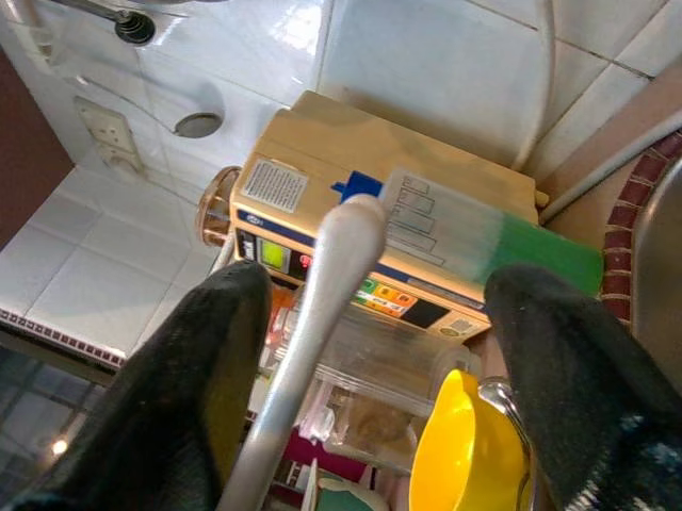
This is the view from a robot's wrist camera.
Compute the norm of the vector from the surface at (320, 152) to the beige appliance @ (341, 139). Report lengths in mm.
Roughly 26 mm.
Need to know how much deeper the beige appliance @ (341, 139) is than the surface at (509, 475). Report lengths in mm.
Roughly 119 mm.
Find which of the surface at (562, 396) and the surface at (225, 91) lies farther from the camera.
The surface at (225, 91).
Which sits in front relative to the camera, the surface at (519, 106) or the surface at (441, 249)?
The surface at (441, 249).
